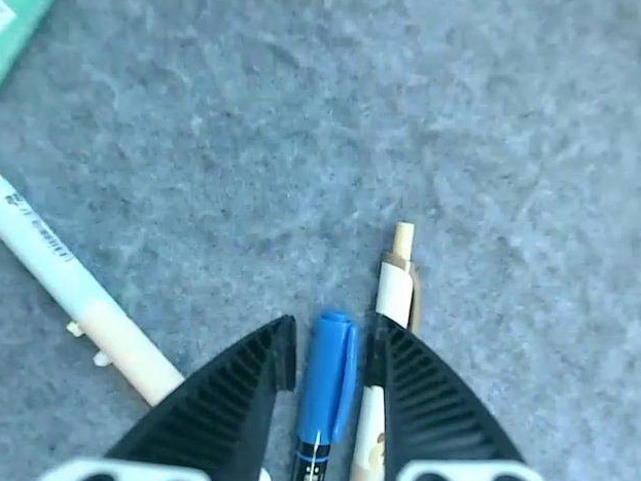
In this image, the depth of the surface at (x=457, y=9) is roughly 0.15m.
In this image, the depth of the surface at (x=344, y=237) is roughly 0.15m.
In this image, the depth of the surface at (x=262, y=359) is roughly 0.11m.
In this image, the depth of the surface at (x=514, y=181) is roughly 0.15m.
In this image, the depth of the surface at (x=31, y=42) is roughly 0.15m.
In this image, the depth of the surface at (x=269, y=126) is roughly 0.15m.
